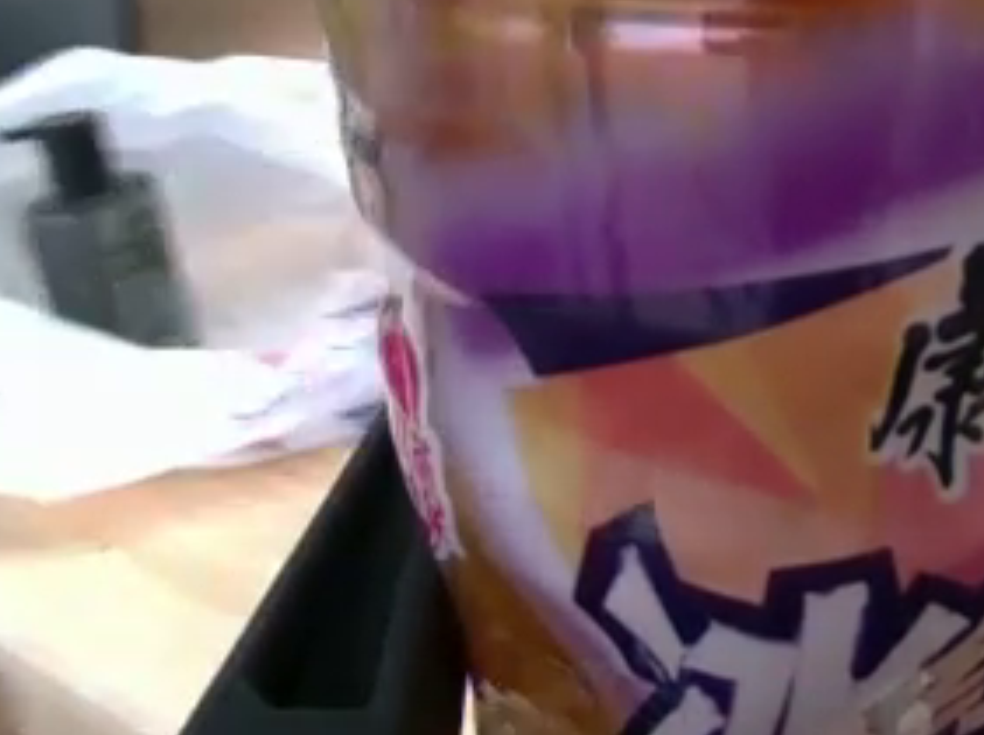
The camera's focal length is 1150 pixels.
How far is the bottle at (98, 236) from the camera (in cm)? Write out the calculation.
Actual span ≈ 6.3 cm
Edge pixels: (32, 255), (163, 218)
Span in the image = sqrt((163 - 32)^2 + (255 - 218)^2) = 136 px
Distance = focal length * actual span / span in the image = 1150 * 6.3 / 136 = 53.3 cm
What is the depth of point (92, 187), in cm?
53.5
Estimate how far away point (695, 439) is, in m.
0.07
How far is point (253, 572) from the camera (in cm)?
42.0
